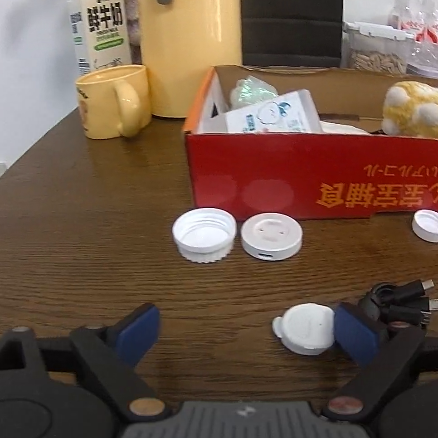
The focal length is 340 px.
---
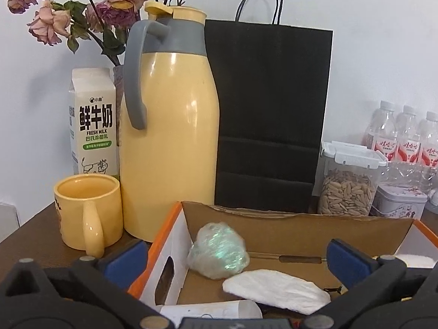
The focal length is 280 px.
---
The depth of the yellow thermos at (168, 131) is 32 cm.
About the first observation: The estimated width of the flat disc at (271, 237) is 4 cm.
